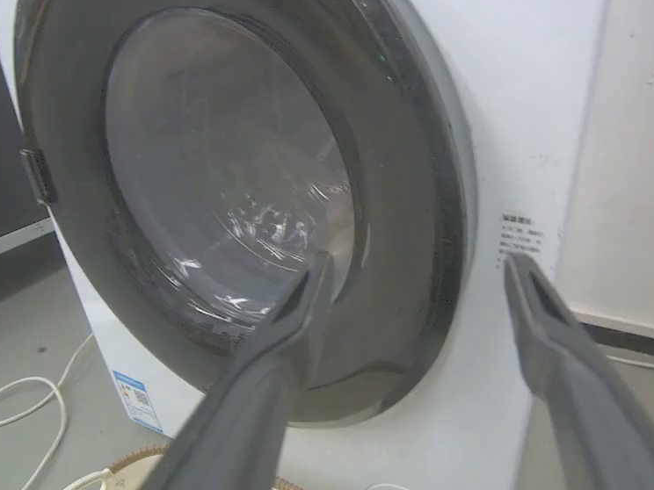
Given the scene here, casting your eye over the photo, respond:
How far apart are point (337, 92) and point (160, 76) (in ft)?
0.76

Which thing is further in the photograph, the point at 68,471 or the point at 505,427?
the point at 68,471

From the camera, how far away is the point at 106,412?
837 millimetres

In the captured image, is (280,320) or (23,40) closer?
(280,320)

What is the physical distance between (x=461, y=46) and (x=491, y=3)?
30mm

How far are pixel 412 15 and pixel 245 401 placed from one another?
0.25 metres

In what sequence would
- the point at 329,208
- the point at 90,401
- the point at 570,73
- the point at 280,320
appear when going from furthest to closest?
the point at 90,401
the point at 329,208
the point at 570,73
the point at 280,320

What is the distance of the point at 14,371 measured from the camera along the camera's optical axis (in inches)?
38.16

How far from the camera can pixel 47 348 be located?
40.55 inches

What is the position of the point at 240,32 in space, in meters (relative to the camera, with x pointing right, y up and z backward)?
(-0.067, 0.166, -0.349)

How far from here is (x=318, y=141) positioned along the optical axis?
0.38 meters

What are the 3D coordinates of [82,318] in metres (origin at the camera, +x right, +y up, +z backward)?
(-0.574, -0.174, -1.128)

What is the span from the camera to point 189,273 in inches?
20.86

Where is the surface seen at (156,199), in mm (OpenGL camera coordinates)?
(-189, 51, -522)

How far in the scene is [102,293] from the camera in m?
0.56

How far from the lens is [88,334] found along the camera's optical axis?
106.1cm

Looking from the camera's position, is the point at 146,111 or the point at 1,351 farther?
the point at 1,351

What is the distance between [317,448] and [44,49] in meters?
0.50

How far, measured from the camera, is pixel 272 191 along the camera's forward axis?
0.44 m

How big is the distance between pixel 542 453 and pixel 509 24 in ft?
2.16

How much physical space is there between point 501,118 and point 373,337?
0.621 feet

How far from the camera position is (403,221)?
280 millimetres

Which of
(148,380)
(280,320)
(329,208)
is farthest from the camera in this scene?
(148,380)
